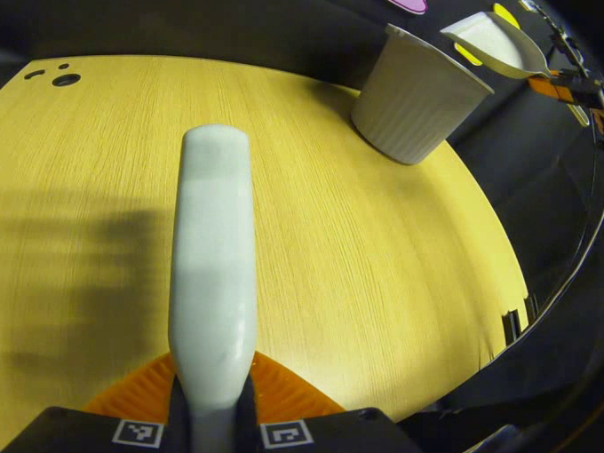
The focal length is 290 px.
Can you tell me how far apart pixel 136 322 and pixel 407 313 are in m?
0.292

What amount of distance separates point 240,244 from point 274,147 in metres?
0.295

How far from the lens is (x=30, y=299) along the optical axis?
14.9 centimetres

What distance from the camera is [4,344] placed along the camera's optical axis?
0.378 feet

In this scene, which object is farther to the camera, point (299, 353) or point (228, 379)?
point (299, 353)

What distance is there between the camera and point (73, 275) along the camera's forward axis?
181 mm

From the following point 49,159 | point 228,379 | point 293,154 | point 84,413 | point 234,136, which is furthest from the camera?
point 293,154

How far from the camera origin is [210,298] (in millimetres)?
101

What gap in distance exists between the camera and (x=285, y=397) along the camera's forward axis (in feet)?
0.321

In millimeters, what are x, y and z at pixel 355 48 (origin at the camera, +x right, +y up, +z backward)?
(157, 430, -509)

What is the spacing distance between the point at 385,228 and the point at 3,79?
29.98 inches

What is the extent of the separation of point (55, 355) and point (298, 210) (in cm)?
29.8

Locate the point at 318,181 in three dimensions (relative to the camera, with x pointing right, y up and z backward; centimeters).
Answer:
(2.3, 6.6, -37.2)

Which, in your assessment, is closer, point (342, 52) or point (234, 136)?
point (234, 136)

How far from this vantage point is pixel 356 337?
27.0 centimetres

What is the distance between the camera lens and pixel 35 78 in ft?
0.909

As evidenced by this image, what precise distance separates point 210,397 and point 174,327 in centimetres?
3.6

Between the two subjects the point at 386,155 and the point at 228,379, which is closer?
the point at 228,379

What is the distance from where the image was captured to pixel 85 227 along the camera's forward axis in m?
0.208

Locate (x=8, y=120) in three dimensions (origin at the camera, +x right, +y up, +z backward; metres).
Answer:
(-0.405, 0.187, -0.215)

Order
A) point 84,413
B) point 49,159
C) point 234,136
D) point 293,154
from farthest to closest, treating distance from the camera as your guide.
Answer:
1. point 293,154
2. point 49,159
3. point 234,136
4. point 84,413

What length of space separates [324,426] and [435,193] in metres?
0.514

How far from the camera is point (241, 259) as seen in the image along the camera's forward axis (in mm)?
113
